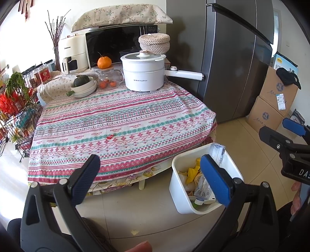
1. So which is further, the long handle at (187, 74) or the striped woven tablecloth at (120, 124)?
the long handle
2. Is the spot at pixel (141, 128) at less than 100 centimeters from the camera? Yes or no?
yes
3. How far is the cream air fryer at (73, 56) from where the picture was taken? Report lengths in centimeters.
59.5 centimeters
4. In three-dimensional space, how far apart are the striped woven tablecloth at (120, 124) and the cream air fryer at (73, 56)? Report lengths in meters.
0.639 meters
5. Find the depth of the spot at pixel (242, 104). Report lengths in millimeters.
787 millimeters
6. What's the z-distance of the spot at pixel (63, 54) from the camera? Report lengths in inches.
22.0 inches
